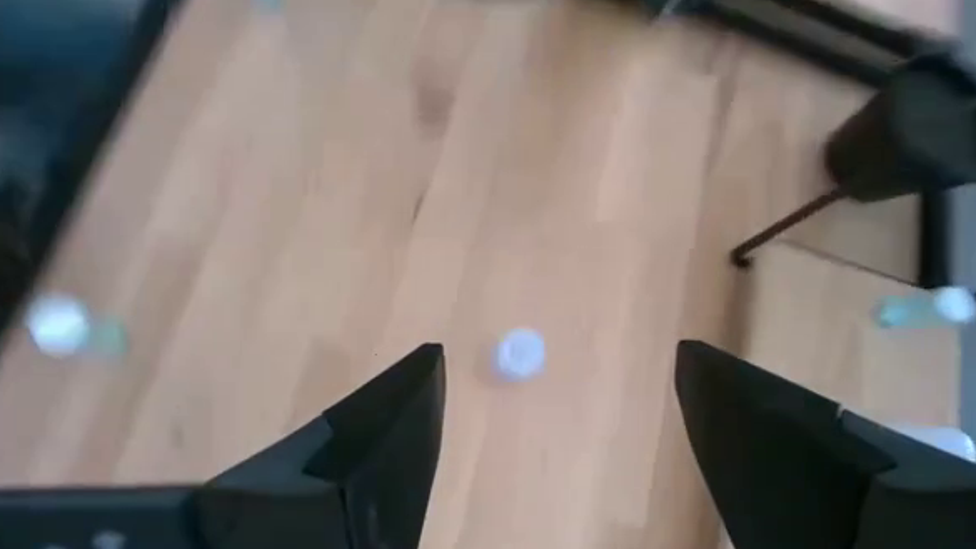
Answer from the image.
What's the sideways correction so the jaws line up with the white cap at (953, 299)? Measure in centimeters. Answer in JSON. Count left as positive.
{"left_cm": -31.9}

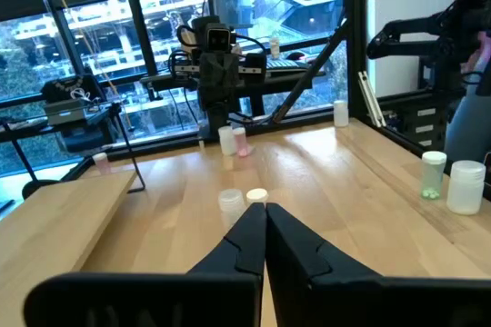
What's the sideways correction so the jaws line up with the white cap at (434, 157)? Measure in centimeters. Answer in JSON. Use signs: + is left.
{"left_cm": -24.3}

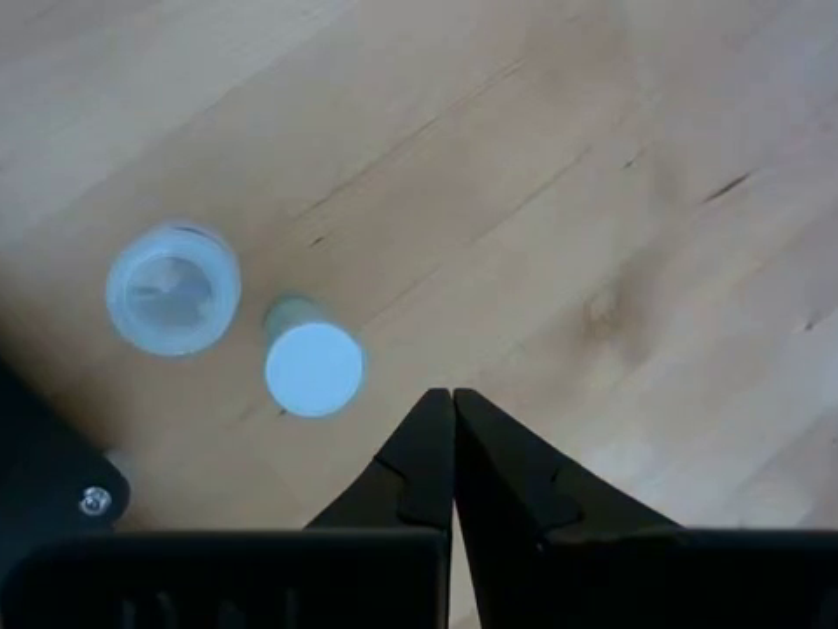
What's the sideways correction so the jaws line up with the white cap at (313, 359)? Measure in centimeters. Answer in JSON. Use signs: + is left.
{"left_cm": 3.1}

